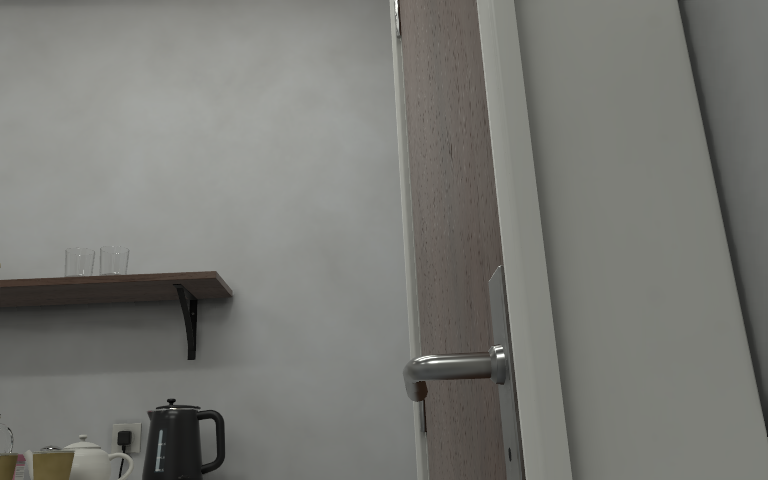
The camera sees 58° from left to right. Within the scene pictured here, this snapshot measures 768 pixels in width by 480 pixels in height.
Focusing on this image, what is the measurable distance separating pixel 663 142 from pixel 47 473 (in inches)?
59.70

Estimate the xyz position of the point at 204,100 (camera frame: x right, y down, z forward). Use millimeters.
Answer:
(-612, -476, 2367)

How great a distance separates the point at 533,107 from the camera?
15.38 inches

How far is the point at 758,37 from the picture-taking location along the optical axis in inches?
13.26

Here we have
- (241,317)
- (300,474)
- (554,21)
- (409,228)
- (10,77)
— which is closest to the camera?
(554,21)

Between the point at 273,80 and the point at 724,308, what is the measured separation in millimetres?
2191

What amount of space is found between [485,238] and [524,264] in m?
0.176

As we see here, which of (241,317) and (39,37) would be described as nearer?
(241,317)

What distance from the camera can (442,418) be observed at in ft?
2.846

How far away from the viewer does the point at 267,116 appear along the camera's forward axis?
92.61 inches

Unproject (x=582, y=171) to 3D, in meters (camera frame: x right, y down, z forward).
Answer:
(0.109, -0.037, 0.379)

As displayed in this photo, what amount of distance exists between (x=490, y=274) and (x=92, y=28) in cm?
236.9

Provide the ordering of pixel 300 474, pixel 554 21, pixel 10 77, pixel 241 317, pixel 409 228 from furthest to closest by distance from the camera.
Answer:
pixel 10 77
pixel 241 317
pixel 300 474
pixel 409 228
pixel 554 21

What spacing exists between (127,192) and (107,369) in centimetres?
57.1

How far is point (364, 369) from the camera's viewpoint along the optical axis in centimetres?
210.1

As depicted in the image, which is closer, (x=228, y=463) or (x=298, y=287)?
(x=228, y=463)

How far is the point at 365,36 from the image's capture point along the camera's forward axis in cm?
245.3

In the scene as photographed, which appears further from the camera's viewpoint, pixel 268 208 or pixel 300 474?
pixel 268 208

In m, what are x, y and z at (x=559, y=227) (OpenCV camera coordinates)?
(0.093, -0.007, 0.369)

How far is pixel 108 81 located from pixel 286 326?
1.066 meters

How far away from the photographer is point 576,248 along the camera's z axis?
1.200 feet

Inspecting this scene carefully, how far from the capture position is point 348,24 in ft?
8.094

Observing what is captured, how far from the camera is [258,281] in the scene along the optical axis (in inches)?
85.75
